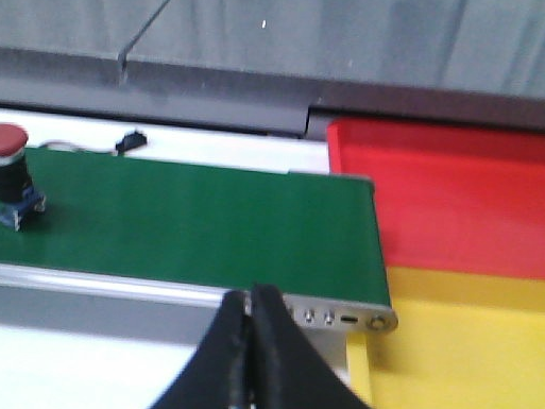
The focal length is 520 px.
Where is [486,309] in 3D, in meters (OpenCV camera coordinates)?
(0.179, 0.088, 0.458)

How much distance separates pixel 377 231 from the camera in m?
0.43

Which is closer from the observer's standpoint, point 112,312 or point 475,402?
point 475,402

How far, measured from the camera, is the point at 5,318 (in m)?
0.41

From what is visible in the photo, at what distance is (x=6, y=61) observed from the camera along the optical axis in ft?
1.97

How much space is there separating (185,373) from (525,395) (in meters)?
0.39

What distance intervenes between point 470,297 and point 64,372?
1.078ft

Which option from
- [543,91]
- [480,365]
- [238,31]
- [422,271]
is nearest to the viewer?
[480,365]

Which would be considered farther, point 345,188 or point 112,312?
point 345,188

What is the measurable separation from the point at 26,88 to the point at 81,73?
0.09m

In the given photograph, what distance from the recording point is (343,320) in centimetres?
37.0

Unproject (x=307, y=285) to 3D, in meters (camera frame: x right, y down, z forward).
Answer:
(0.024, 0.057, 0.372)

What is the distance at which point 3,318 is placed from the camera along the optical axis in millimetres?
409

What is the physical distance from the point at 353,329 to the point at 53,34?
506 millimetres

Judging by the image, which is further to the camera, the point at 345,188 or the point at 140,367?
the point at 345,188

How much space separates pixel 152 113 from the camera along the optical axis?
2.154 ft

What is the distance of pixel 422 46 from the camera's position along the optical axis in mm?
695

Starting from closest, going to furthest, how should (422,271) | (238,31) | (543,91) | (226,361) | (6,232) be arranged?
(226,361) < (6,232) < (422,271) < (543,91) < (238,31)

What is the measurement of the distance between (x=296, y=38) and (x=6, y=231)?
0.45m

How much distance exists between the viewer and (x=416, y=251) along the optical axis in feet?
1.67

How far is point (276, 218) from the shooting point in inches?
16.76

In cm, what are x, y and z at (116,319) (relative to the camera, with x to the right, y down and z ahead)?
(-12.5, 9.2, 41.8)

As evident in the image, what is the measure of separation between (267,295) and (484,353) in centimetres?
36.8
